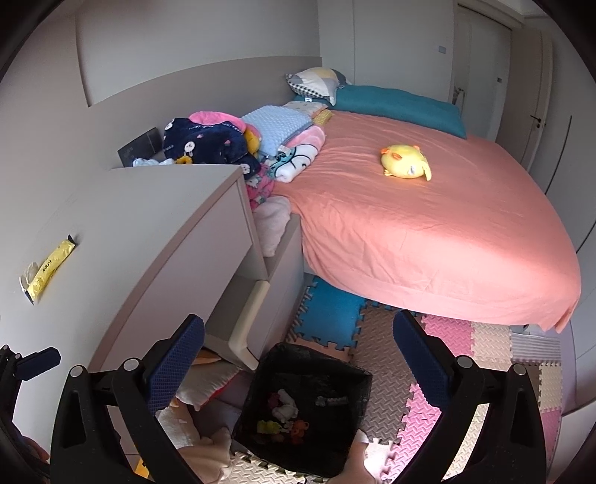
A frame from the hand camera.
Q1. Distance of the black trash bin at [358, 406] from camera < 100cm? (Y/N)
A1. Y

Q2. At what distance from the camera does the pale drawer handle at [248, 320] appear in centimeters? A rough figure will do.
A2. Approx. 51cm

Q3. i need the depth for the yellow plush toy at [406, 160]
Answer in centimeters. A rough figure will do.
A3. Approx. 76cm

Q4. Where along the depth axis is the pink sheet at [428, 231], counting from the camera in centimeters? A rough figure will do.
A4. Approx. 64cm

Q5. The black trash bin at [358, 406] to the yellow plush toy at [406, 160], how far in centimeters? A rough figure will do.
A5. Approx. 86cm

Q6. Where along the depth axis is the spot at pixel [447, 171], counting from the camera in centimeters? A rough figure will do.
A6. Approx. 87cm

